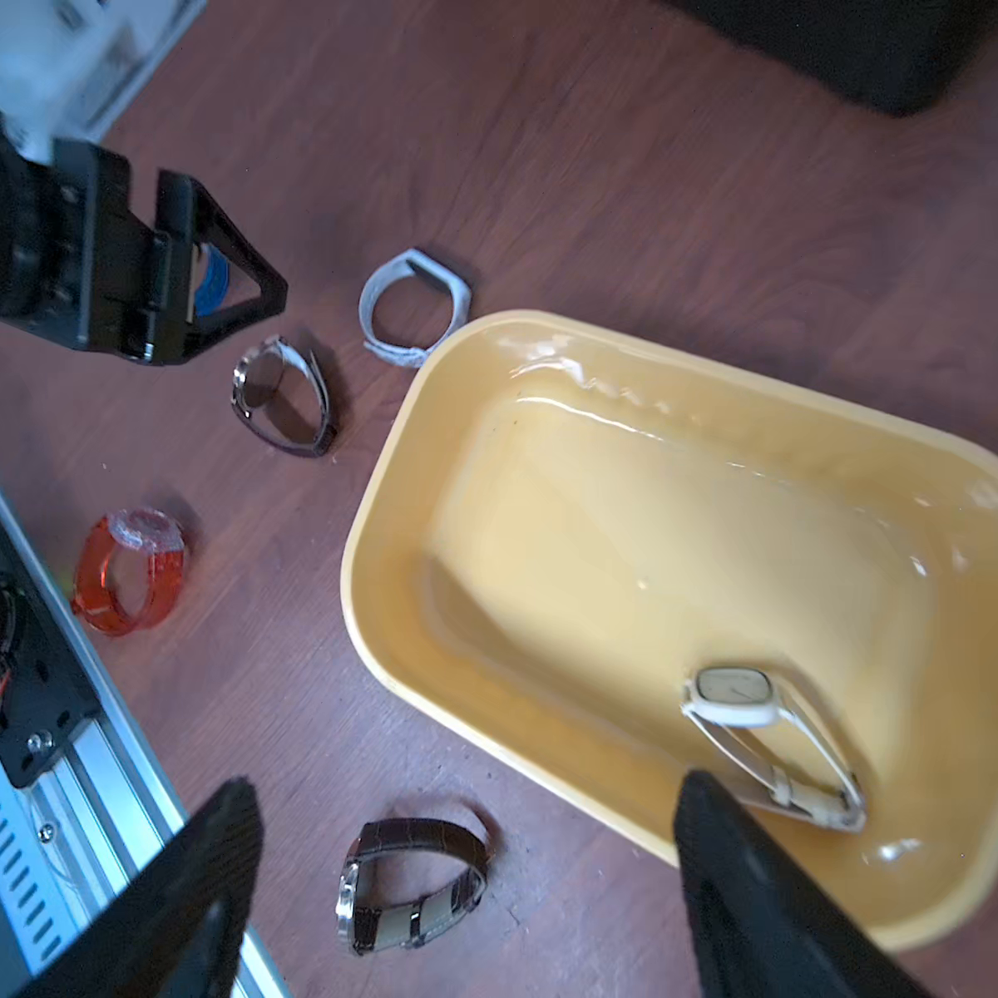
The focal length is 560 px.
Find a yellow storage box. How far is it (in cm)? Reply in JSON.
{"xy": [979, 484], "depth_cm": 19.5}
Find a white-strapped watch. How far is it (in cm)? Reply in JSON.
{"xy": [733, 692], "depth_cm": 24.3}
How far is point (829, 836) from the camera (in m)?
0.226
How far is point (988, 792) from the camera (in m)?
0.178
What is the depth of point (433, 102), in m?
0.352
